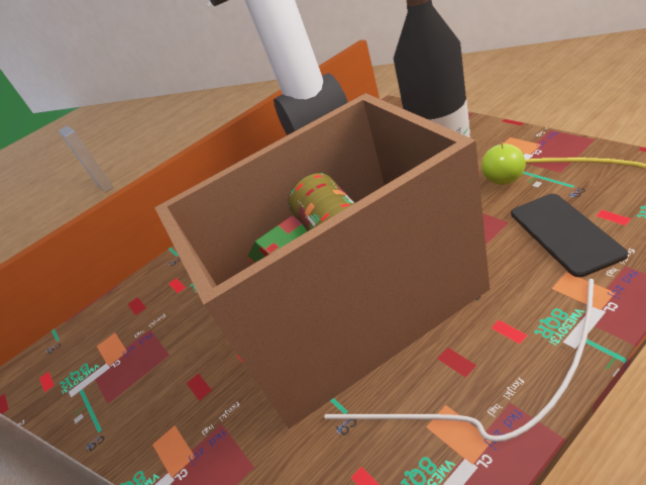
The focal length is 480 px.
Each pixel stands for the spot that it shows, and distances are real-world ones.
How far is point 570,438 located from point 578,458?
0.78 m

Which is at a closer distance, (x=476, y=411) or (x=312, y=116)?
(x=476, y=411)

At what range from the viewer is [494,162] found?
2.344 feet

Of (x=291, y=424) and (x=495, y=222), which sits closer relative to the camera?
(x=291, y=424)

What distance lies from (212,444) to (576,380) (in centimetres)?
40.6

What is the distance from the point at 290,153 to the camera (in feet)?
1.94

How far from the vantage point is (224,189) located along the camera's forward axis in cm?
57.1

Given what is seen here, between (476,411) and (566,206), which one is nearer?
(476,411)

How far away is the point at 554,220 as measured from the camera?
25.51 inches

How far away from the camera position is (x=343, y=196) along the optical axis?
55.6 centimetres

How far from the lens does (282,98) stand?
839mm

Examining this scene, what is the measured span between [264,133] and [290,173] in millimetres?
405

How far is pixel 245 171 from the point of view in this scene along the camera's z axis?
573mm

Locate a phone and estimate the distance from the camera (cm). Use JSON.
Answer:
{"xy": [568, 235], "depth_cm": 62.1}

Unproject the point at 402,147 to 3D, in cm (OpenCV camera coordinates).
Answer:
(9.6, -11.6, 57.9)

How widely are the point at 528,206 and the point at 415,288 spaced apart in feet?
0.87

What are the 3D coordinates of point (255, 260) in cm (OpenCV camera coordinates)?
(-7.6, 2.0, 53.7)

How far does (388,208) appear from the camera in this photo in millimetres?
453
